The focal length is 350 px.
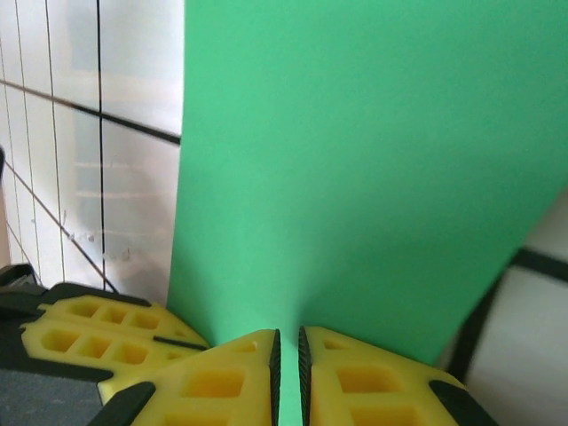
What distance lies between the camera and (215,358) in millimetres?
72

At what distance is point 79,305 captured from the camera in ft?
0.446

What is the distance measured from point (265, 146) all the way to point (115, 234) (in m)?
0.139

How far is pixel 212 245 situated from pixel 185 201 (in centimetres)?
2.3

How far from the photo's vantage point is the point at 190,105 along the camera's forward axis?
0.122 metres

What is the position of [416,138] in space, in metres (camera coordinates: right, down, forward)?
(0.025, -0.015, 0.066)

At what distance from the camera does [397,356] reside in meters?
0.072

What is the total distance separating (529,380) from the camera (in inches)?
2.39

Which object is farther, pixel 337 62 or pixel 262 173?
pixel 262 173

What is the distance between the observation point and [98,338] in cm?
12.1

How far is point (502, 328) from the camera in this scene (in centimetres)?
6.3

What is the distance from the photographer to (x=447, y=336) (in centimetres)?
6.7

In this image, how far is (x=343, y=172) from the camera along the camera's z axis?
0.259 feet

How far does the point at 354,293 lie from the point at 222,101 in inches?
2.71

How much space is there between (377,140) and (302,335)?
0.161 ft

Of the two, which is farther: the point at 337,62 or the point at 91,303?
the point at 91,303

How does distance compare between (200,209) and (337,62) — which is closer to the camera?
(337,62)

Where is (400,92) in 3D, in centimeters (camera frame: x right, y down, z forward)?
(2.2, -2.4, 6.7)

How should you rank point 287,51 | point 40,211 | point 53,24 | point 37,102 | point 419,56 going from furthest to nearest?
point 40,211
point 37,102
point 53,24
point 287,51
point 419,56

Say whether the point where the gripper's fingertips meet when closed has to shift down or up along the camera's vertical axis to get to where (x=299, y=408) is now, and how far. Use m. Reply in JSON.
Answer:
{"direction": "down", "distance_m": 0.021}

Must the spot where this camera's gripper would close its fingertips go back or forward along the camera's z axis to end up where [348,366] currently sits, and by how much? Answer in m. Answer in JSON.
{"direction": "back", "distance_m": 0.024}

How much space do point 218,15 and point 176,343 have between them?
112 millimetres

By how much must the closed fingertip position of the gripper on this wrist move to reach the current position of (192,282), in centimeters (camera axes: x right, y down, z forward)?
(-3.8, -0.8, 4.5)

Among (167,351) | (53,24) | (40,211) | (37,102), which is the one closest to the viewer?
(167,351)

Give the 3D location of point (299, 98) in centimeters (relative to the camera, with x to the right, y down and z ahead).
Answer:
(0.4, -2.8, 8.5)

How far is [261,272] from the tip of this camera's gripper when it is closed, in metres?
0.023

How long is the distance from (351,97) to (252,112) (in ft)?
0.107
